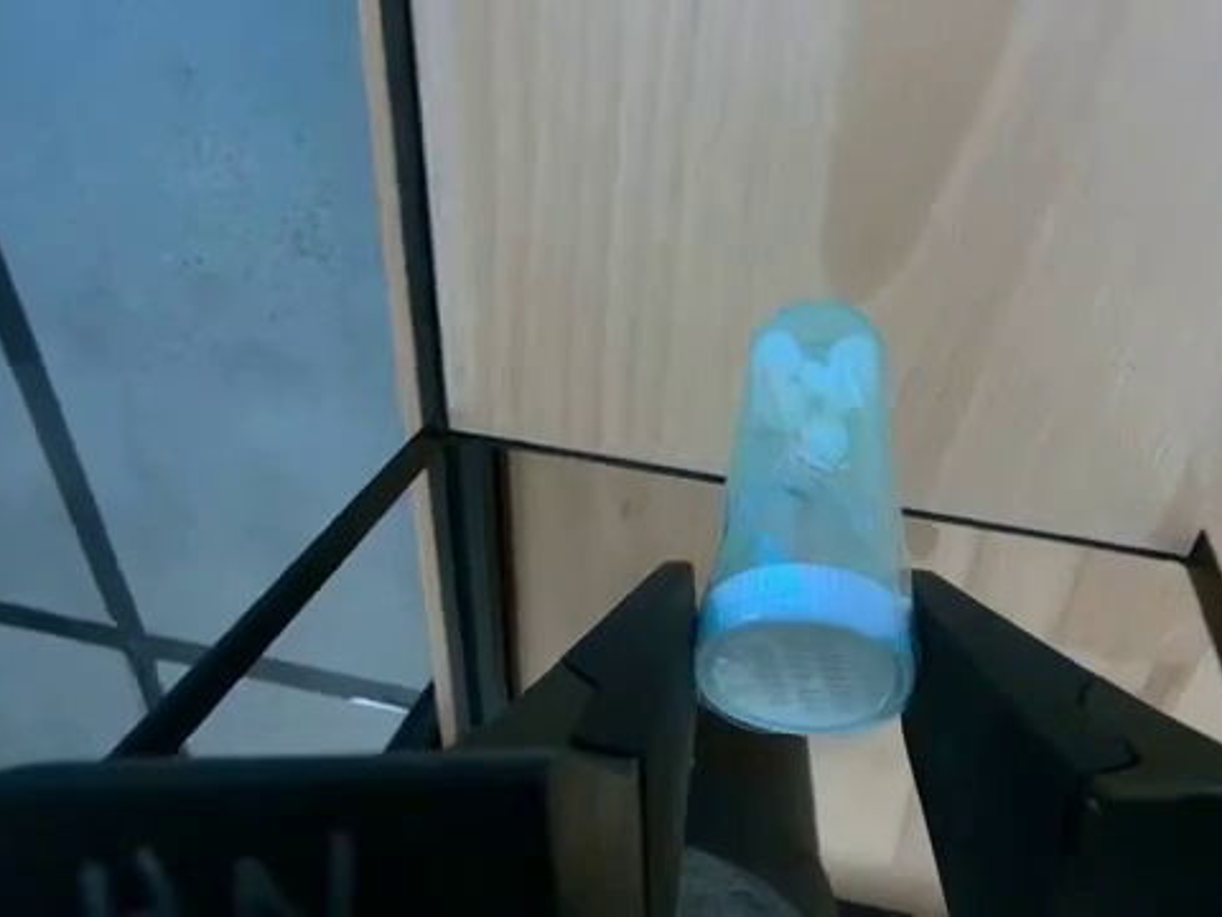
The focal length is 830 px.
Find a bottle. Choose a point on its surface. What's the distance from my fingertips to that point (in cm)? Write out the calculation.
Where the fingertips would meet: at (812, 610), depth ≈ 11.0 cm
Bottle: at (805, 645), depth ≈ 8.2 cm
Ahead = object depth − fingertip depth = 8.2 − 11.0 = -2.8 cm
Right of the fingertips ≈ -0.3 cm
Down from the fingertips ≈ -0.1 cm
Total distance = √(ahead² + right² + down²) = √((-2.8)² + (-0.3)² + (-0.1)²) = 2.8 cm
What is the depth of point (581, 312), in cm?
19.3
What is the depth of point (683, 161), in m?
0.17
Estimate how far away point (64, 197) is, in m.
1.19
